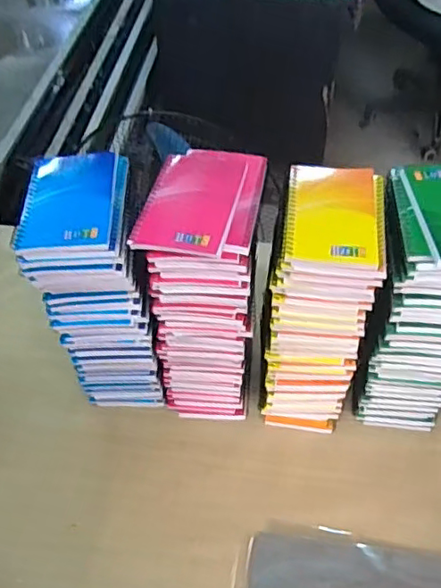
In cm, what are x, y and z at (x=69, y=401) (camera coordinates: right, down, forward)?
(-18.9, 13.6, 72.6)

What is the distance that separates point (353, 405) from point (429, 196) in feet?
0.89

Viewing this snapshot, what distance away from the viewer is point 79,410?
2.351ft

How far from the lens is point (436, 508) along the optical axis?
632 millimetres

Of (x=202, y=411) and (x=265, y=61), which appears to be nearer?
(x=202, y=411)

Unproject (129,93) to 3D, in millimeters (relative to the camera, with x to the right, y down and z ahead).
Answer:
(-355, -782, 2420)

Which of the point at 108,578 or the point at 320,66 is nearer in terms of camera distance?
the point at 108,578

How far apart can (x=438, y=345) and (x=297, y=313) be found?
15.6 cm

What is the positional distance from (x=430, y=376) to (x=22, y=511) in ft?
1.57

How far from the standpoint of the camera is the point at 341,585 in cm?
57.9

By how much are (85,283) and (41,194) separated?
0.296 feet

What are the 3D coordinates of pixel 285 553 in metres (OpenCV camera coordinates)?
(0.069, 0.277, 0.594)

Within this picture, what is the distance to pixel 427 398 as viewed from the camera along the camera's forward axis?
2.142 ft

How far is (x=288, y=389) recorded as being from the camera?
648 mm

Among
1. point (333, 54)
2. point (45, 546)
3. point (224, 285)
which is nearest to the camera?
point (224, 285)

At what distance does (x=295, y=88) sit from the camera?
7.435 feet

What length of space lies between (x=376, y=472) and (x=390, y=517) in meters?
0.05

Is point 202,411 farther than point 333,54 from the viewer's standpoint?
No

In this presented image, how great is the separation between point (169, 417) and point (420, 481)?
30.9 centimetres

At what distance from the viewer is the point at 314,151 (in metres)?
2.33

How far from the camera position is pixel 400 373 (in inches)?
24.77

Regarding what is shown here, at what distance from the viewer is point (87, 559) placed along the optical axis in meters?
0.60

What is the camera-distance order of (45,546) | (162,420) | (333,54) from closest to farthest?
(45,546), (162,420), (333,54)
